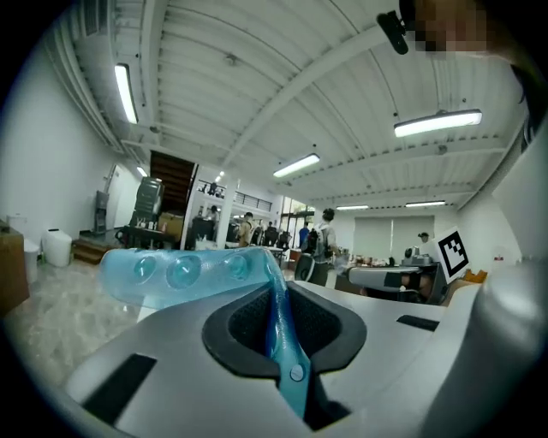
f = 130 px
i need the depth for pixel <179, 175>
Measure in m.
About 3.22 metres.

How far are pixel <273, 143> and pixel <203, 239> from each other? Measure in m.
About 2.49 metres.

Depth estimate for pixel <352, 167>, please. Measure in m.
About 2.33 metres.

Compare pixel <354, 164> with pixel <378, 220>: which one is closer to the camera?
Pixel <354, 164>.

